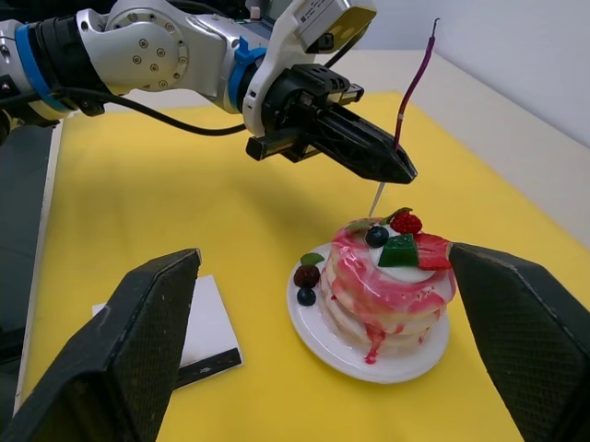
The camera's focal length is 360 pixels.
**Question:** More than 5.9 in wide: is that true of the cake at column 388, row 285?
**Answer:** no

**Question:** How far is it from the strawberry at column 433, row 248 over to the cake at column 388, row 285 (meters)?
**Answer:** 0.035 m

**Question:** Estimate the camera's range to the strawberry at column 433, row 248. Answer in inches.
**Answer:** 8.1 in

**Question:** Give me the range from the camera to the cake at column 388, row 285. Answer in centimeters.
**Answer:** 19.8 cm

